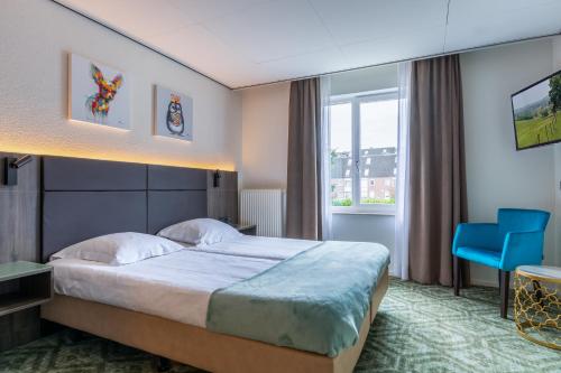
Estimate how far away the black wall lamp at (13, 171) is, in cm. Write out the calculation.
Opposite edges: (2, 159), (33, 159)
True size ≈ 20.5 cm
Size in pixels = 33 - 2 = 31 px
Focal length ≈ 310 px
Distance from the camera = focal length · true size / size in pixels = 310 · 20.5 / 31 = 205.0 cm
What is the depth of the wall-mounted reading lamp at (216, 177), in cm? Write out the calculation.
Opposite edges: (216, 170), (216, 187)
True size ≈ 22.9 cm
Size in pixels = 187 - 170 = 17 px
Distance from the camera = focal length · true size / size in pixels = 310 · 22.9 / 17 = 417.6 cm
